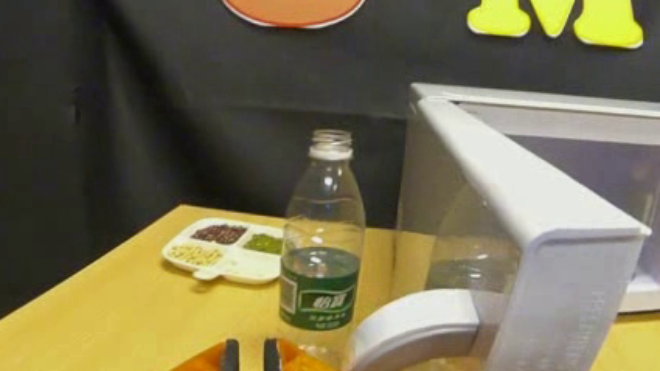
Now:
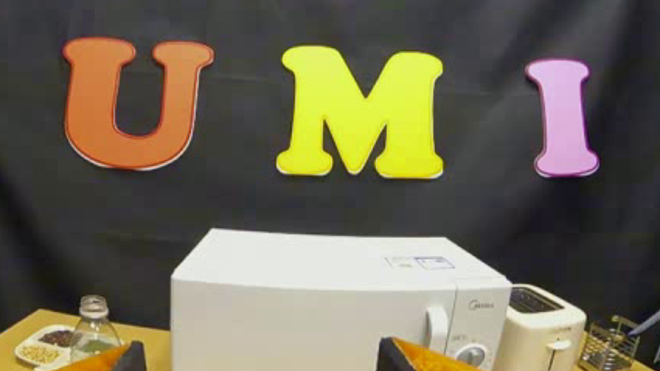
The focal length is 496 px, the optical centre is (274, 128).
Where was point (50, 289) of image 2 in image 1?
[195, 175]
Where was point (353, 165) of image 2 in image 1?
[551, 27]
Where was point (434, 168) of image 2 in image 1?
[634, 37]
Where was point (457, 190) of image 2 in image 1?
[657, 63]
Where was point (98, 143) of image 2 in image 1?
out of view
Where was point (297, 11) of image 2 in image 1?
out of view
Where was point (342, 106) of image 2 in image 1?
out of view
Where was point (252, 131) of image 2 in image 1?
out of view
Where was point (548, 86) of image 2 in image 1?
out of view
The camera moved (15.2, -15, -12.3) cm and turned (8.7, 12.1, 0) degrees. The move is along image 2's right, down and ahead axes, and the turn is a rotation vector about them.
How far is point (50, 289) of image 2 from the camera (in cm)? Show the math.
Match in image 1: (195, 175)
Lens distortion: too large to triangulate
Depth by eye ≈ 92.9 cm
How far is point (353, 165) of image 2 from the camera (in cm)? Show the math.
Match in image 1: (551, 27)
Lens distortion: too large to triangulate
Depth by eye ≈ 98.5 cm
